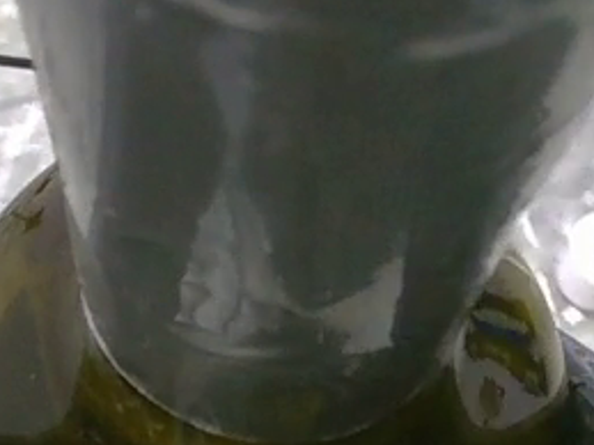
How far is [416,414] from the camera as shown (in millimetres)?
95

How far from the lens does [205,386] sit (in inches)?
3.34

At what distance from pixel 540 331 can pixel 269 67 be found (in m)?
0.069

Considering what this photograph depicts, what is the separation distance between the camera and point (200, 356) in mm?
81

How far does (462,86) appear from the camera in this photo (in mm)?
55

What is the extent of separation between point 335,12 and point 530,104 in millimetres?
16

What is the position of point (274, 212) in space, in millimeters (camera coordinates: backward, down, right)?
(-64, -1, -1)

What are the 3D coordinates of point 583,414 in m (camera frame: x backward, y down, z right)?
(-0.107, 0.021, 0.031)

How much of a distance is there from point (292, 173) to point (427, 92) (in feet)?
0.033

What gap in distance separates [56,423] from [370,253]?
46mm

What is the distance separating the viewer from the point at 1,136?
1.582 ft

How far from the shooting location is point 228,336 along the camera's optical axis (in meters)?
0.077

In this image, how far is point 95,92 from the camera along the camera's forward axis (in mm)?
60

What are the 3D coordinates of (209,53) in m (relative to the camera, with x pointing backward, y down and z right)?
(-0.053, -0.009, -0.005)

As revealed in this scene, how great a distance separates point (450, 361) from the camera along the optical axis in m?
0.100

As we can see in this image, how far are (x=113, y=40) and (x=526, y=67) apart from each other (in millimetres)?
23

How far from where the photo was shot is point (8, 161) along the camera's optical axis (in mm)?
477

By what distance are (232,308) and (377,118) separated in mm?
23
